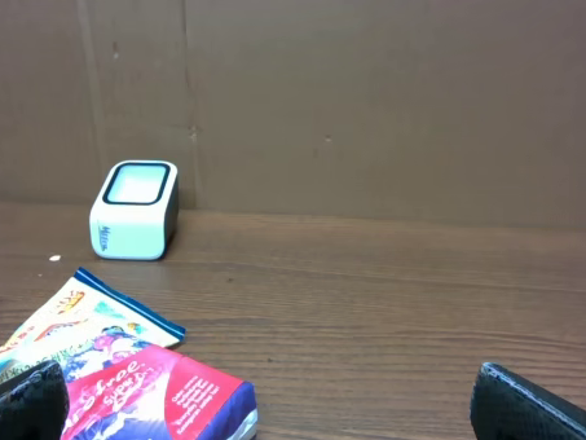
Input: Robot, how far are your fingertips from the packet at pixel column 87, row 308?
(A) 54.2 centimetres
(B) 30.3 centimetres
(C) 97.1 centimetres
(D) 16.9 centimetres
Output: B
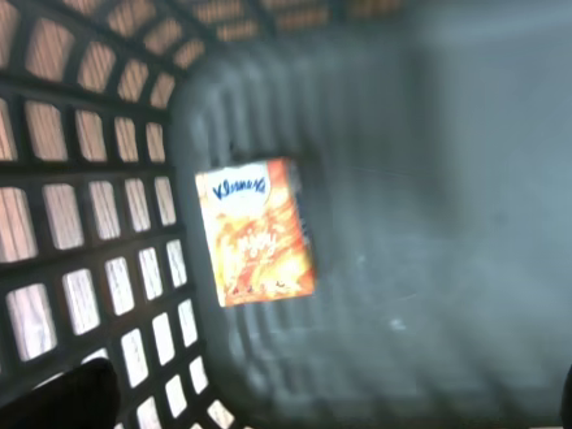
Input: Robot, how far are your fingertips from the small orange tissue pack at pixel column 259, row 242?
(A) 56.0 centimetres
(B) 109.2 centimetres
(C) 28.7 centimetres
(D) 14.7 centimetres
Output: D
